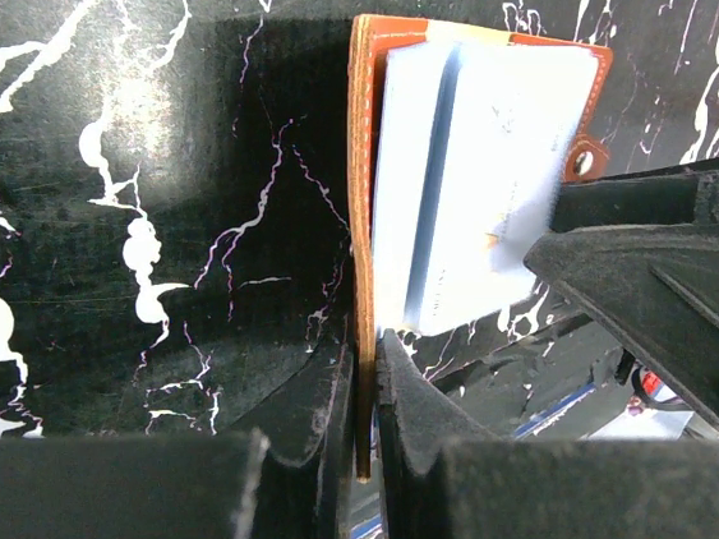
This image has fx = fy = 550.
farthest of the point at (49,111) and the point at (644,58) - the point at (644,58)
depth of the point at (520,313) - 26.5 cm
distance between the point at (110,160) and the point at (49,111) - 1.5 cm
